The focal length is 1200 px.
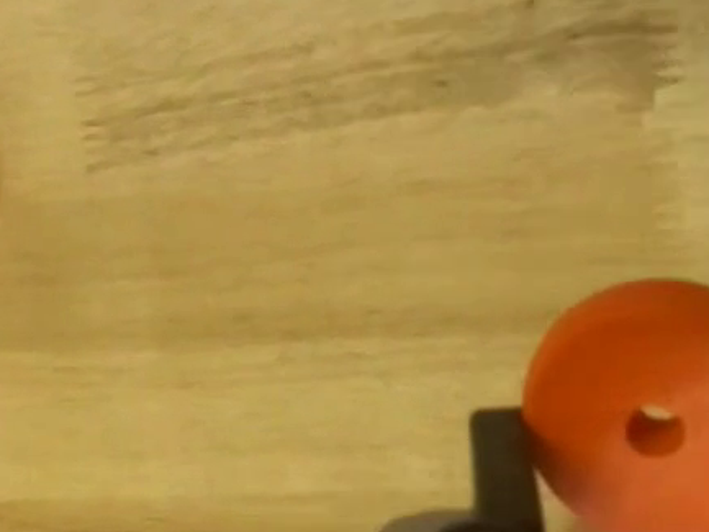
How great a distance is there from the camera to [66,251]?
29.2cm

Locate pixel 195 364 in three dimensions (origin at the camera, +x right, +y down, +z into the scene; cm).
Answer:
(-3.7, 2.3, 28.3)

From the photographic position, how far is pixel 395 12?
0.252 m

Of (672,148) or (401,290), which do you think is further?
(401,290)

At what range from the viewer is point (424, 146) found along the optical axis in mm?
254

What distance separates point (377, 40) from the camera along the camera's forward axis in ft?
0.836

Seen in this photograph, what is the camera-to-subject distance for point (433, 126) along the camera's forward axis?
0.252 metres

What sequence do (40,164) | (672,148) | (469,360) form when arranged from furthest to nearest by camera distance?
(40,164) > (469,360) > (672,148)

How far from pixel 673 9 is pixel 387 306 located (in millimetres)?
86

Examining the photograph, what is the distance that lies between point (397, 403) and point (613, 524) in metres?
0.109

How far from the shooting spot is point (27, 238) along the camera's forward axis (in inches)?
11.63

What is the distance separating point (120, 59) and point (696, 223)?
0.437 ft

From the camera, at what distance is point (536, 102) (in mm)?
243

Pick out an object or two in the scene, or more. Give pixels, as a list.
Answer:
- orange ring (704, 380)

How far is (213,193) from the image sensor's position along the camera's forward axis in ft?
0.901

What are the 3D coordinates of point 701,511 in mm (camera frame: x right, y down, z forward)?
(46, 33, 154)

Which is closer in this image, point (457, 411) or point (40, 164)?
point (457, 411)
